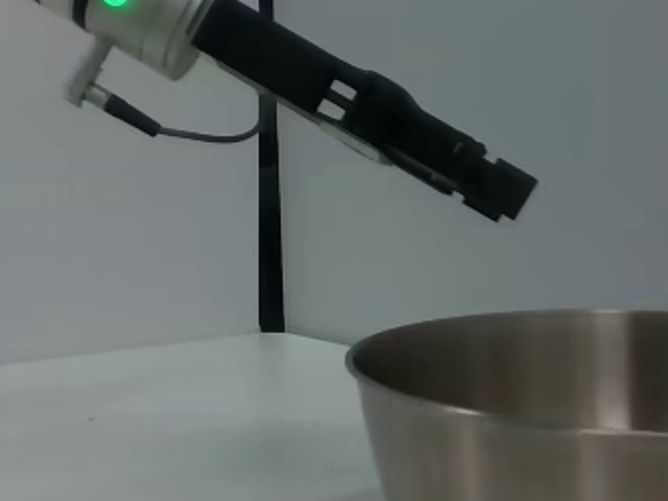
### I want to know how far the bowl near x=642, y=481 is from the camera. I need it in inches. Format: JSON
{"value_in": 13.8}

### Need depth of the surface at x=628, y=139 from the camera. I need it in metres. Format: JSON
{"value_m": 0.762}

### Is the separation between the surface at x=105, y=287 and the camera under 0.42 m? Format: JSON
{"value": false}

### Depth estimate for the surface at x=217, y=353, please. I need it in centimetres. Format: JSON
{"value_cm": 97.3}

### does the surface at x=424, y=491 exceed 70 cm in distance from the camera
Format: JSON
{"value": false}

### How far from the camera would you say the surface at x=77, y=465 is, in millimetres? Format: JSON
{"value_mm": 654}

